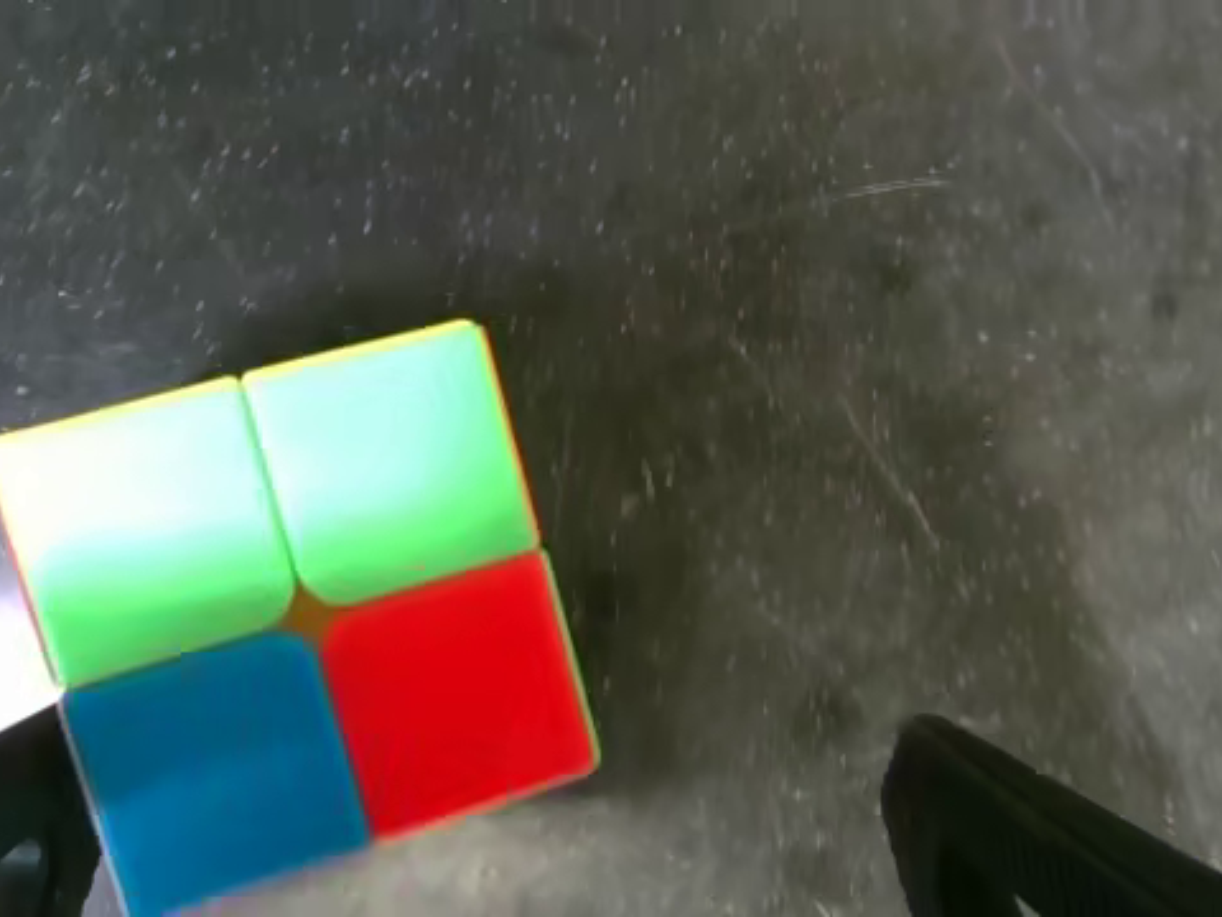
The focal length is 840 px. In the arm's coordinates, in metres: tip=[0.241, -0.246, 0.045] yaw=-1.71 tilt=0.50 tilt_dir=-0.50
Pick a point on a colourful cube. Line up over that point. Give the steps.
Colourful cube: pixel (291, 612)
Going straight down, the gripper lands at: (504, 722)
Offset right in the image ≈ -0.024 m
Offset up in the image ≈ 0.015 m
Image right, in the arm's axes = (cos(yaw), sin(yaw)) = (cos(-1.71), sin(-1.71)) = (-0.139, -0.990)
Image up, in the arm's axes = (-sin(yaw), cos(yaw)) = (0.990, -0.139)
Move = offset right × image right + offset up × image up = -0.024 × (-0.139, -0.990) + 0.015 × (0.990, -0.139) = (0.018, 0.022) m
New position = tip + move = (0.241, -0.246) + (0.018, 0.022) = (0.259, -0.224) m
Distance to move = √(0.018² + 0.022²) = 0.028 m
Lined up before the move (within 0.02 m)? 0.028 ≥ 0.02, so no
